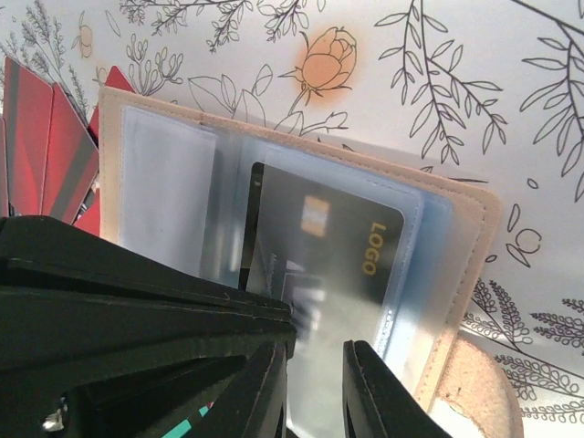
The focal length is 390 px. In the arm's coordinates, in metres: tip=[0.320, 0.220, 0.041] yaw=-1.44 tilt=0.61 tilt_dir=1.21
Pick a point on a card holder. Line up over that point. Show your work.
Card holder: at (430, 328)
Where the gripper would land: (363, 325)
Offset right in the picture ≈ 0.018 m
Offset up in the picture ≈ 0.002 m
Picture right, in the arm's axes = (cos(yaw), sin(yaw)) = (cos(-1.44), sin(-1.44)) = (0.130, -0.991)
Picture up, in the arm's axes = (-sin(yaw), cos(yaw)) = (0.991, 0.130)
Move = offset right × picture right + offset up × picture up = 0.018 × (0.130, -0.991) + 0.002 × (0.991, 0.130) = (0.004, -0.018) m
Target = tip + move = (0.320, 0.220) + (0.004, -0.018) = (0.324, 0.202) m
Length of the move = √(0.004² + (-0.018)²) = 0.018 m
Already lined up (within 0.02 m)? 0.018 < 0.02, so yes
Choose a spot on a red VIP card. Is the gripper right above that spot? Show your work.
Red VIP card: at (26, 90)
Where the gripper would land: (363, 325)
Offset right in the picture ≈ -0.202 m
Offset up in the picture ≈ 0.086 m
Picture right, in the arm's axes = (cos(yaw), sin(yaw)) = (cos(-1.44), sin(-1.44)) = (0.130, -0.991)
Picture up, in the arm's axes = (-sin(yaw), cos(yaw)) = (0.991, 0.130)
Move = offset right × picture right + offset up × picture up = -0.202 × (0.130, -0.991) + 0.086 × (0.991, 0.130) = (0.059, 0.211) m
Target = tip + move = (0.320, 0.220) + (0.059, 0.211) = (0.379, 0.431) m
Length of the move = √(0.059² + 0.211²) = 0.219 m
Lined up (within 0.02 m)? 0.219 ≥ 0.02, so no
